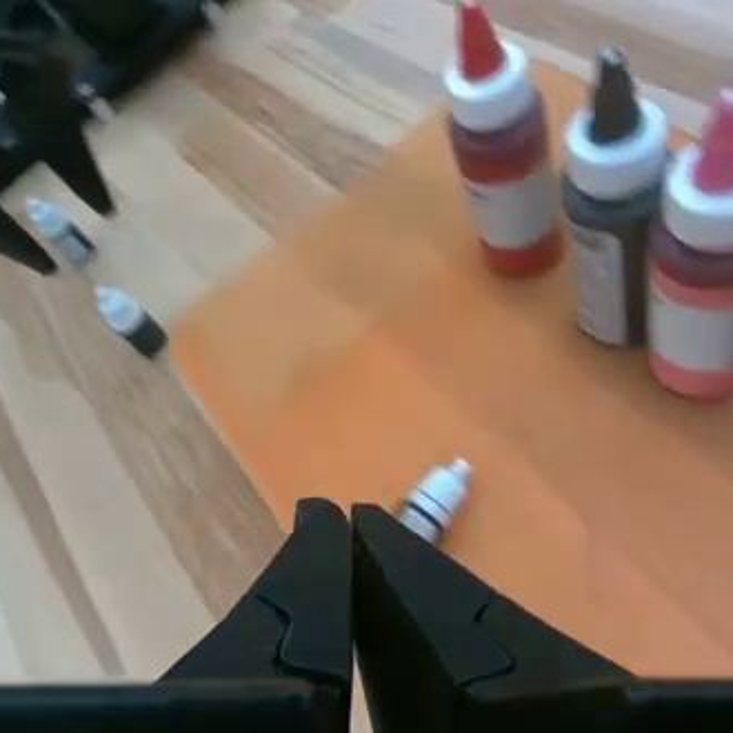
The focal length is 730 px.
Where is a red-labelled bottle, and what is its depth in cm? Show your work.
Position in the image: (494, 98)
Edges: (453, 145), (547, 129)
Size in the image = √((547 - 453)² + (145 - 129)²) = 95 px
Actual size ≈ 3.3 cm
Depth = focal length · actual size / size in the image = 730 · 3.3 / 95 = 25.4 cm
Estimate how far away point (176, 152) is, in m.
0.469
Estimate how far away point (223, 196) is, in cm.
42.8
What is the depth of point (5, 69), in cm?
32.2
